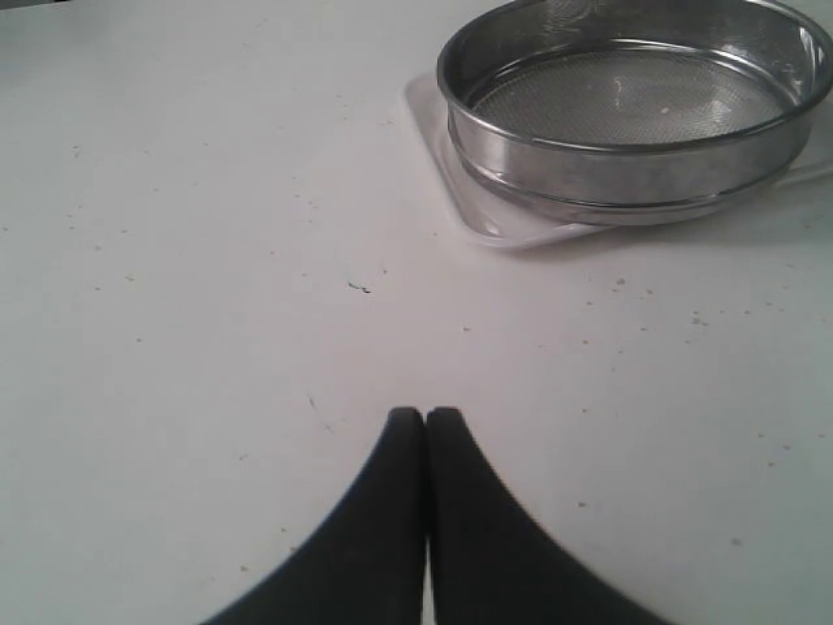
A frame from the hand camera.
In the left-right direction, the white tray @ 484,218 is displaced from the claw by 1.5 in right.
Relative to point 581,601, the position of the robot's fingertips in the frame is higher.
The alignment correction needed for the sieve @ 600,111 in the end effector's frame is 4.5 in right and 1.2 in up.
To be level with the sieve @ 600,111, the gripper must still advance 12.5 in.
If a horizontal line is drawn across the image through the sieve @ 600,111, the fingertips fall below it.
